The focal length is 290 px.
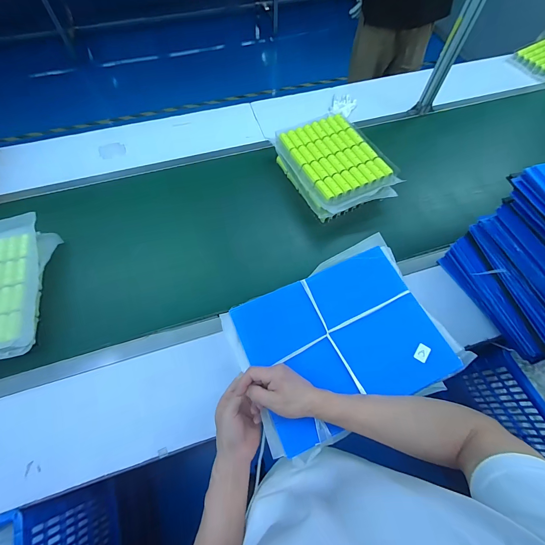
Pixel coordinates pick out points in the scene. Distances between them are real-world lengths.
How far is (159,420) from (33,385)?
13.78 inches

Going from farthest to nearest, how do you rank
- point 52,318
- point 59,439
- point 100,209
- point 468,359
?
1. point 100,209
2. point 52,318
3. point 59,439
4. point 468,359

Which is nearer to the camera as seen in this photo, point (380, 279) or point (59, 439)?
point (380, 279)

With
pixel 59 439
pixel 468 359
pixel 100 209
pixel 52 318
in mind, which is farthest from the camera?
pixel 100 209

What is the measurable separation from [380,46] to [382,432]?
1876 mm

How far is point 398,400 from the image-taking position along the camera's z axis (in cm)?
41.1

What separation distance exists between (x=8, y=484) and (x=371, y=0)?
7.481 feet

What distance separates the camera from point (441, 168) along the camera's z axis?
109.8cm

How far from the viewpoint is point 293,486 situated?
16.09 inches

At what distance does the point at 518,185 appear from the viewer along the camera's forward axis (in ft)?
2.000

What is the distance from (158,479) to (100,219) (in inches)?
42.85

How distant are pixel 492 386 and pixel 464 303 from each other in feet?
0.888

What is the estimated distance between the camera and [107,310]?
0.914m

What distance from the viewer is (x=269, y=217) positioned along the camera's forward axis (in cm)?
110.4

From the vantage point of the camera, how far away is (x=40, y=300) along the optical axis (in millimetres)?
816

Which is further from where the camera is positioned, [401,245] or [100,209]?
[401,245]

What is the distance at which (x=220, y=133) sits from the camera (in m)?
1.130

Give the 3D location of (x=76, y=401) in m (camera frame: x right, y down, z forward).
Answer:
(-0.511, 0.338, 0.747)

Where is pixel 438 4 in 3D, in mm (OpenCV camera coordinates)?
(809, -1304, 1393)

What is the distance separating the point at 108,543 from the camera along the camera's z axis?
0.859 m

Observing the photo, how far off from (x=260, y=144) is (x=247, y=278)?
0.495 meters

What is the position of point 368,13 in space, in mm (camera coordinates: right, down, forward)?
(492, -1324, 1461)

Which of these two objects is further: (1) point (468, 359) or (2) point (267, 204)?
(2) point (267, 204)
